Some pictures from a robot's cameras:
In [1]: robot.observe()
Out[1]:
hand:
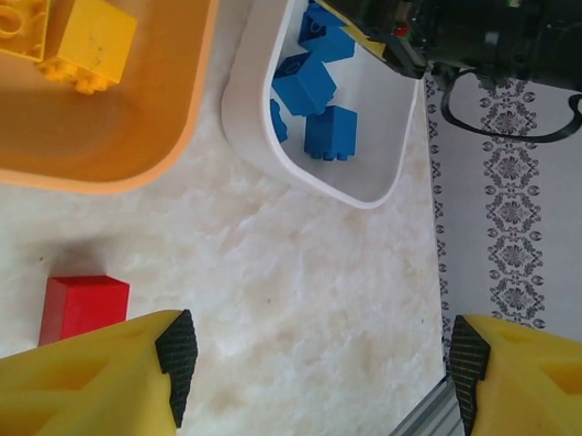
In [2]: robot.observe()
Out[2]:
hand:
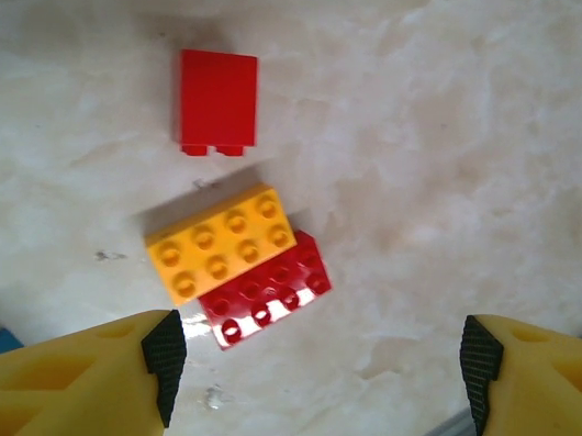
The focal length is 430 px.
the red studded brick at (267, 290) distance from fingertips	12 centimetres
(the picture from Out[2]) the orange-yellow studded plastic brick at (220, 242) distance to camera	20 centimetres
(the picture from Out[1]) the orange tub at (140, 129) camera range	24 centimetres
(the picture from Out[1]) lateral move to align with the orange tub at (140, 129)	Left by 10 centimetres
